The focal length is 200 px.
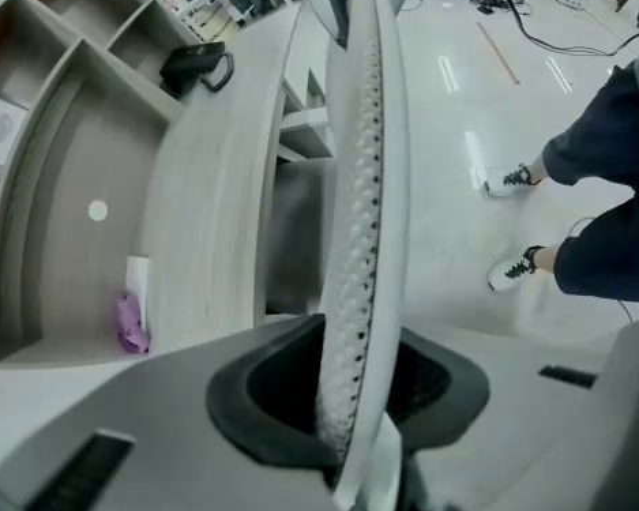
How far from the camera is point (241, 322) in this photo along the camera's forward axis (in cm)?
28.8

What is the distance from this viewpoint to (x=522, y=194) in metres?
0.64

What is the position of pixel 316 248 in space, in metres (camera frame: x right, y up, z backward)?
(-0.008, 0.018, -0.552)

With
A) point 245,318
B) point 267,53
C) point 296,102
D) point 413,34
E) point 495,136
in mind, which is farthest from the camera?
point 413,34

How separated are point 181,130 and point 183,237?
1.014 ft

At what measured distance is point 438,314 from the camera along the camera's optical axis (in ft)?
2.57

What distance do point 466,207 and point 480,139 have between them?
0.37 metres

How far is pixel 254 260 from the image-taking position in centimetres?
28.8

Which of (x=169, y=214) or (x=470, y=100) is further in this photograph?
(x=470, y=100)

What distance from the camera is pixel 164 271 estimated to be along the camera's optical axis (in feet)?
1.26

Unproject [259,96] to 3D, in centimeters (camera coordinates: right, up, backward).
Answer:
(-12.6, 30.4, -32.1)

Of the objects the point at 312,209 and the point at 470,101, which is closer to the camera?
the point at 312,209

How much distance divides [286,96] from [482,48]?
145.0 cm

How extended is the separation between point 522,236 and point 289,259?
0.95 metres

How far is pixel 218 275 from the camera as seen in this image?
31.3 centimetres

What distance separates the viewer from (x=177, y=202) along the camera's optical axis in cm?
38.7

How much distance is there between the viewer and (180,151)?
0.41 m

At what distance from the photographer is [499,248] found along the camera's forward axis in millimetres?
686

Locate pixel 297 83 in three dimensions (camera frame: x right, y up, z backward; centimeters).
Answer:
(-6.9, 44.9, -42.7)

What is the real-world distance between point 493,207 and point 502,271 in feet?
0.93

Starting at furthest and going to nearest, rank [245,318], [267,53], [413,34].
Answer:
[413,34] → [267,53] → [245,318]

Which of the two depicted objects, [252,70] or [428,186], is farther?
[428,186]

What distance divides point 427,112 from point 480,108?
299 mm
